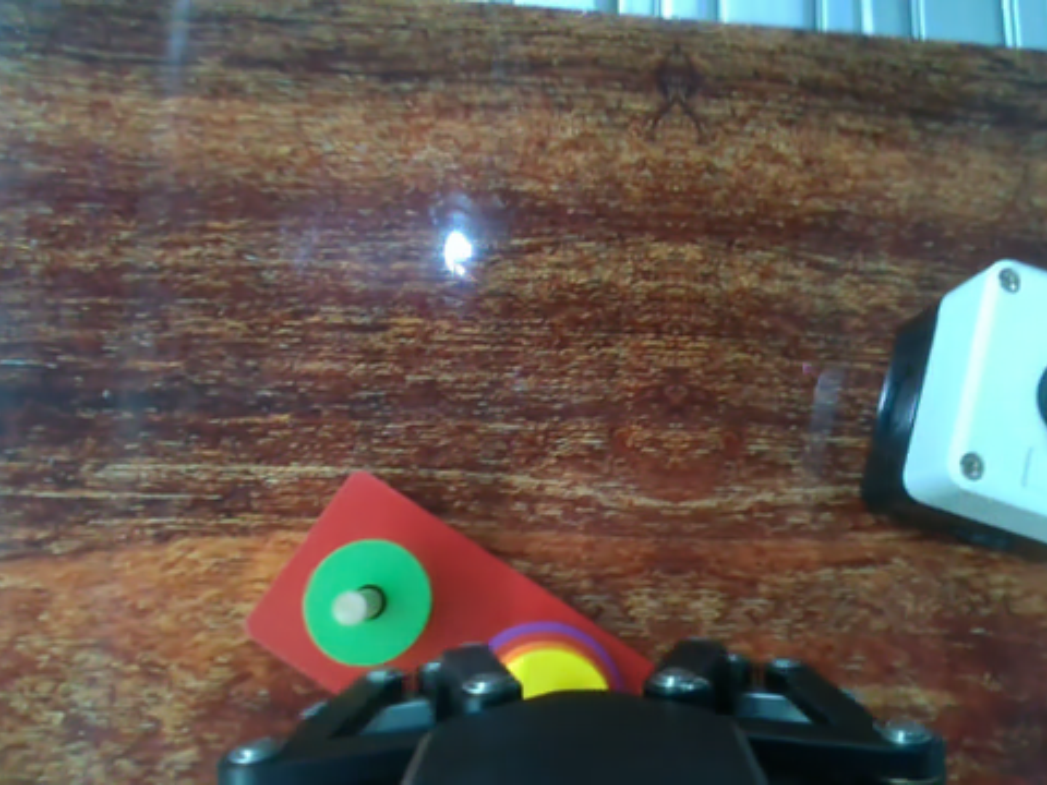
Can you tell how far the tiny yellow disc at (546, 668) is from the camera?
Answer:
11 inches
How far back from the lens is the green disc at (367, 563)?
Answer:
11 inches
